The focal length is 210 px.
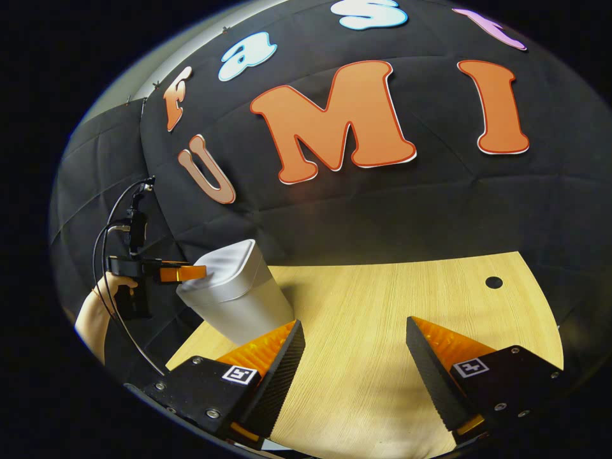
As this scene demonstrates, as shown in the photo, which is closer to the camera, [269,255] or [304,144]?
[304,144]

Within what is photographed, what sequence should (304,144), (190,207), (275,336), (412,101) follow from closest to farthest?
(275,336), (412,101), (304,144), (190,207)

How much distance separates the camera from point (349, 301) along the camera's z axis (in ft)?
1.877

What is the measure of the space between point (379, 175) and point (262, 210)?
39.0cm

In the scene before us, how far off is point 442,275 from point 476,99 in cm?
56.8

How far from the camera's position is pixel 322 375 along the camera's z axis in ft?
1.228

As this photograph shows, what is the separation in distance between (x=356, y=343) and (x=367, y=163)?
19.59 inches

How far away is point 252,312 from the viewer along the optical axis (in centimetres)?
43.1

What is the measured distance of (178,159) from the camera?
68.2 cm

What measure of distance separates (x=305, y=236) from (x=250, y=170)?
0.965 feet

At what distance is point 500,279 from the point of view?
383mm

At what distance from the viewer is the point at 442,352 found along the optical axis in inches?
2.86

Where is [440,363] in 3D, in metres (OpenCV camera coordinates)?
(0.061, 0.075, 0.064)

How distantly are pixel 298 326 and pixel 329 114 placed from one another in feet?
1.500

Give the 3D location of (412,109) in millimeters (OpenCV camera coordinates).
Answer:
(211, -300, 334)

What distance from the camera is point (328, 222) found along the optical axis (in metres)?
0.606

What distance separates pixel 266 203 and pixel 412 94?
1.752 ft

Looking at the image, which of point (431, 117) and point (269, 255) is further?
point (269, 255)

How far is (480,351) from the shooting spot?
61 millimetres

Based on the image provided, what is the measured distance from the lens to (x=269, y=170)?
567 millimetres

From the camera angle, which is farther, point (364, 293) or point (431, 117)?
point (364, 293)

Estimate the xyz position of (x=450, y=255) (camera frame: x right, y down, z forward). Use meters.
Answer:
(0.443, 0.091, 0.525)

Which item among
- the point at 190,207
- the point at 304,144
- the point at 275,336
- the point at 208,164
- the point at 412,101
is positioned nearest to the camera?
the point at 275,336
